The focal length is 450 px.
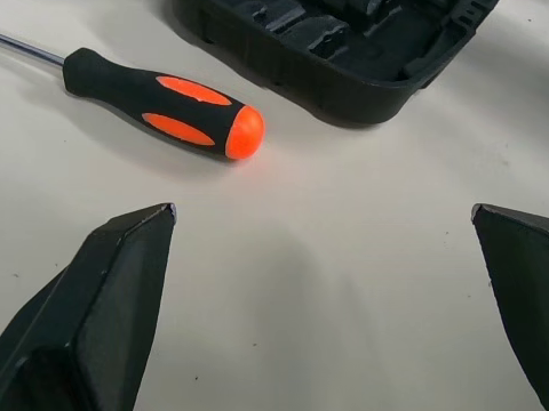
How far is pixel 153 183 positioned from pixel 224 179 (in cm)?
2.5

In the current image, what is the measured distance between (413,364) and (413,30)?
194mm

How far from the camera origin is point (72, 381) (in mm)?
61

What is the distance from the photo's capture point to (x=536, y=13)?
1.098 ft

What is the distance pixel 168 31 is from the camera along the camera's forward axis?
213mm

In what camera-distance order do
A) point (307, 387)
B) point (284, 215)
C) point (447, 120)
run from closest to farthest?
1. point (307, 387)
2. point (284, 215)
3. point (447, 120)

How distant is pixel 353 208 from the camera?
0.174 meters

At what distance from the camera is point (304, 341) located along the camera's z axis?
136mm

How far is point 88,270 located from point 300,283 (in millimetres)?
89

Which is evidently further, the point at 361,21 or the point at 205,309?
the point at 361,21

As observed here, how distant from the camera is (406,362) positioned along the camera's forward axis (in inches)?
5.45

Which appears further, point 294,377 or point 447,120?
point 447,120

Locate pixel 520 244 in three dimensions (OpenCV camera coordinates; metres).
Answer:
(0.046, 0.007, 0.083)

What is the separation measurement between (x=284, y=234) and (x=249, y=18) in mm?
103

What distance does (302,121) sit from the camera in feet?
0.646

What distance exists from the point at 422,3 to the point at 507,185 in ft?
0.445

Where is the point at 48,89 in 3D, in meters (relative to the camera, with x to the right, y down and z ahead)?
(-0.088, -0.045, 0.176)

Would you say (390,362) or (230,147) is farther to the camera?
(230,147)

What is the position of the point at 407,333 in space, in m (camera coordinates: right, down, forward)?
(0.043, 0.042, 0.145)

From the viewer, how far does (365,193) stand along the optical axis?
0.180m

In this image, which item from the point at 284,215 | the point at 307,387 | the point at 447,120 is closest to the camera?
the point at 307,387

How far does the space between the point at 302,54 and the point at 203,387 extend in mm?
138

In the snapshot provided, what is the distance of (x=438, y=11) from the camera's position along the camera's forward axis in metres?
0.266
